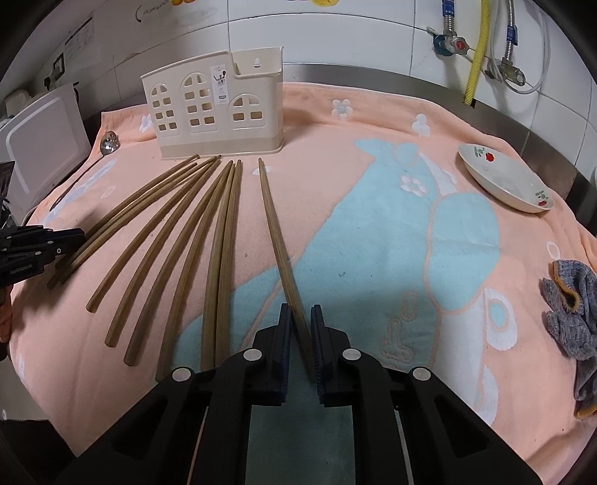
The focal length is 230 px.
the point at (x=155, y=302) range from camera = 13.2cm
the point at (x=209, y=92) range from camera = 20.9cm
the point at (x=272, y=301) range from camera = 13.7cm
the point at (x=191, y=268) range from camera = 15.3cm
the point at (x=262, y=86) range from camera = 20.9cm
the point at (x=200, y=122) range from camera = 24.1cm
